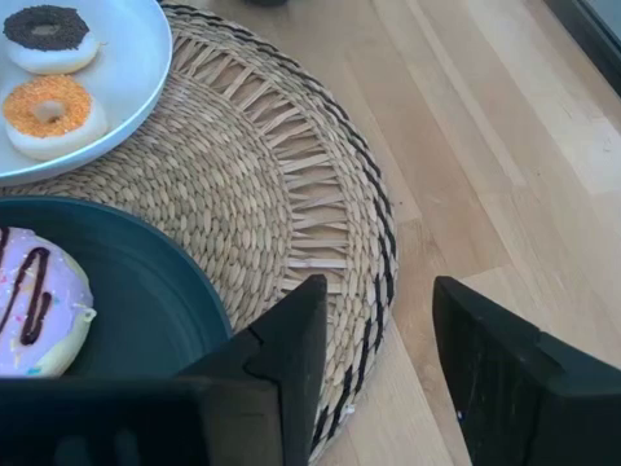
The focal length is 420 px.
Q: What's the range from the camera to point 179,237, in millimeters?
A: 247 millimeters
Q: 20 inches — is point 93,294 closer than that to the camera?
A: yes
